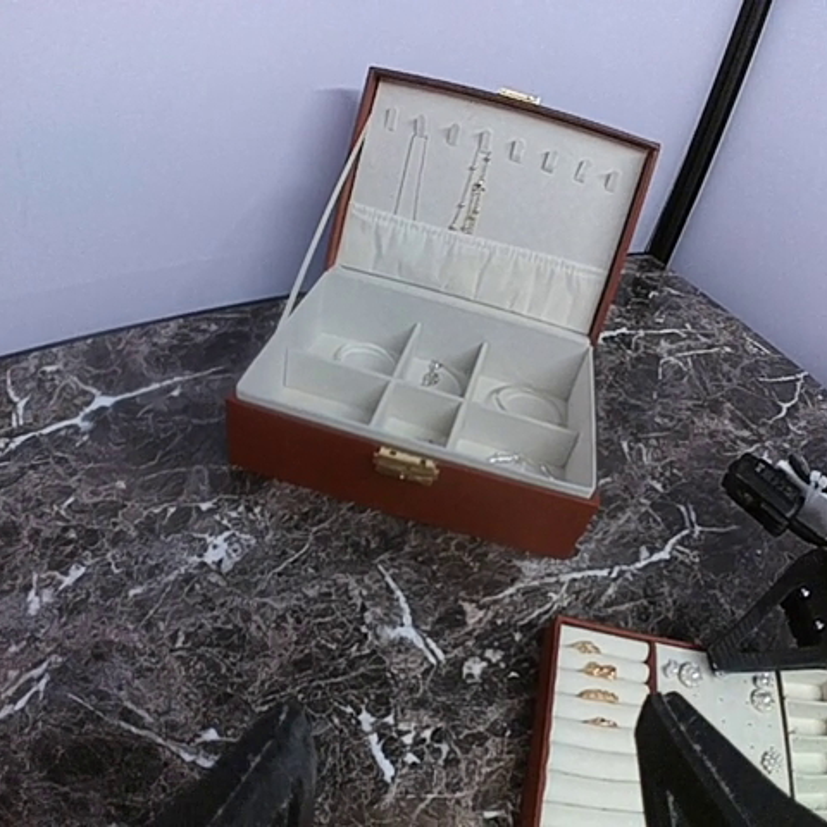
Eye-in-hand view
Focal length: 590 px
Q: What is the lateral distance, with direction, from the gripper tips to the jewelry box at [419, 391]? Round it.
A: 4 cm left
Q: How far in front of the end effector tip, along its axis, is the jewelry box at [419, 391]? Round it.
A: 32 cm
